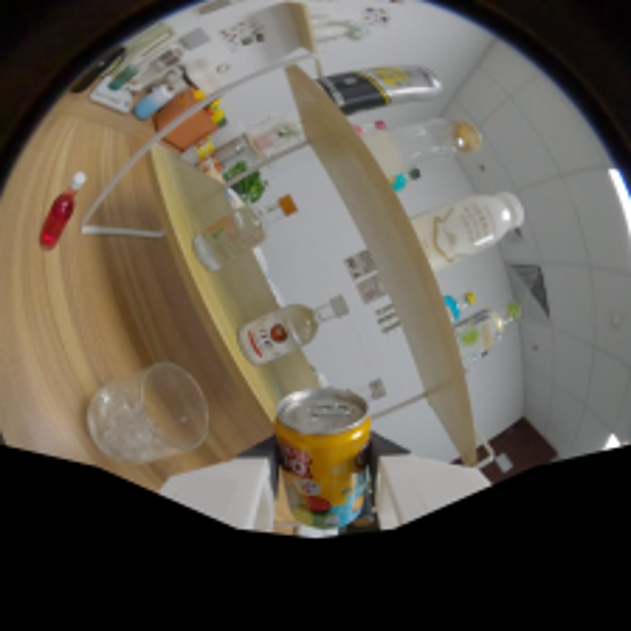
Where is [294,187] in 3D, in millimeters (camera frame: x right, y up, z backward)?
(-180, 1100, -1874)

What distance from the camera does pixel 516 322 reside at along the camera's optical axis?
1.919m

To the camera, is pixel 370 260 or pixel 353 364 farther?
pixel 353 364

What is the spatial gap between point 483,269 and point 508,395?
153.0cm

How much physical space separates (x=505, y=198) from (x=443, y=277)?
6.522 feet

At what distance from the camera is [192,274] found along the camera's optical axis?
182 millimetres

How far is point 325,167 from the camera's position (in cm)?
32.5

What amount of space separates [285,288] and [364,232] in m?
1.774

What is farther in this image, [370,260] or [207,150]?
[370,260]

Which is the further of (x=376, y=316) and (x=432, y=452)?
(x=432, y=452)

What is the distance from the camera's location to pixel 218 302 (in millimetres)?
205

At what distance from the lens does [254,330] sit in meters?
0.207

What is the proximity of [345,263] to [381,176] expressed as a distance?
72.91 inches

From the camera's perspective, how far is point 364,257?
1.943 metres

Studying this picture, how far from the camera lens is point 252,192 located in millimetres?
1253

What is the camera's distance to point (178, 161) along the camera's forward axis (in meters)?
0.215

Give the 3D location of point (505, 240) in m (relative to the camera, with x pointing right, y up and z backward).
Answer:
(1.734, 0.699, -1.655)

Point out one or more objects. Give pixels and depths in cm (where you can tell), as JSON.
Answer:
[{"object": "yellow can", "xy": [325, 460], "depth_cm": 8.6}, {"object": "white bottle", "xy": [474, 223], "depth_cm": 16.7}, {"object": "dark bottle", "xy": [378, 88]}, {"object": "wooden counter", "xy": [85, 302]}, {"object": "red-filled bottle", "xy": [57, 218]}]
